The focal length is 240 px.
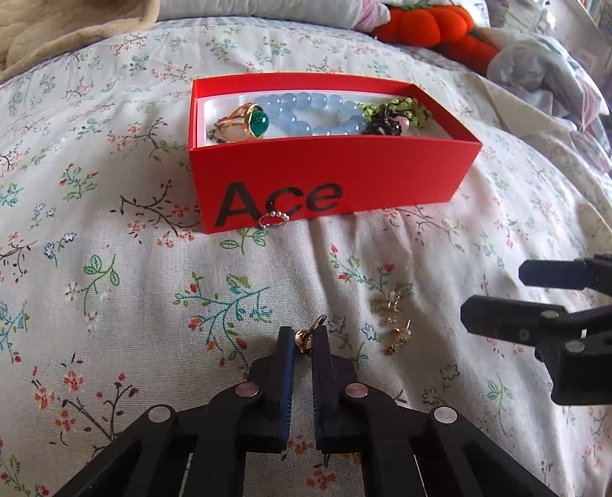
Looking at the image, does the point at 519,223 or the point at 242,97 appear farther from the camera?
the point at 519,223

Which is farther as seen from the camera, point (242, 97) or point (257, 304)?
point (242, 97)

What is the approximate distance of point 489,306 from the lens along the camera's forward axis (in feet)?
0.346

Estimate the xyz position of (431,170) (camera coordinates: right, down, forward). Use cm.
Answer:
(7.8, -5.5, 16.0)

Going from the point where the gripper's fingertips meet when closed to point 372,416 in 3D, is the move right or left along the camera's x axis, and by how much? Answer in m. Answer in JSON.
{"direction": "right", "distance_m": 0.018}

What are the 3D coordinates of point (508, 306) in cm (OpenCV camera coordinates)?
(8.6, 2.1, 9.8)

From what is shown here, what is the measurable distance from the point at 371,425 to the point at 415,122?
197mm

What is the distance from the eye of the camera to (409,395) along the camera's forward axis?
11.2cm

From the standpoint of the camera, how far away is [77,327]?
9.8 cm

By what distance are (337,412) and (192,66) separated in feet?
1.397

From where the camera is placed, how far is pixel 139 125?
0.634ft

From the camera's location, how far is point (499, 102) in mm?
402

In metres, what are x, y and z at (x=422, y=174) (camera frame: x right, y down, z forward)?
(0.072, -0.052, 0.161)

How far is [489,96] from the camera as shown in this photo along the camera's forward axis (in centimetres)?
41.0

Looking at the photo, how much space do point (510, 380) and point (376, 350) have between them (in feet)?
0.260

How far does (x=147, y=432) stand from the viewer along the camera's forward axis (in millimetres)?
54

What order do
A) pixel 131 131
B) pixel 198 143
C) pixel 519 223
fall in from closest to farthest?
pixel 198 143 → pixel 131 131 → pixel 519 223

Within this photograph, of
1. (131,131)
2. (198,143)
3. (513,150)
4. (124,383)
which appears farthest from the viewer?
(513,150)

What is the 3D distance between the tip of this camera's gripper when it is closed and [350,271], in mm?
42

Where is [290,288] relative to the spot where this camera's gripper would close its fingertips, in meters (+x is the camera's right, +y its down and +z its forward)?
(-0.008, -0.020, 0.008)

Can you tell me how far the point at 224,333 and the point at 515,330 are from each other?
125mm

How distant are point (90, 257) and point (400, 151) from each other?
0.176m

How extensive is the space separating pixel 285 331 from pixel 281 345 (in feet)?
0.035

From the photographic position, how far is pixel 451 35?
54.4 centimetres

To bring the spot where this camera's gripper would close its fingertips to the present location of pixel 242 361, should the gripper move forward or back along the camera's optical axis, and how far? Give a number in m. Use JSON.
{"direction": "back", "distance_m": 0.019}

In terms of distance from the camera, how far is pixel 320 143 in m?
0.123

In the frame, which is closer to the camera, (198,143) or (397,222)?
(198,143)
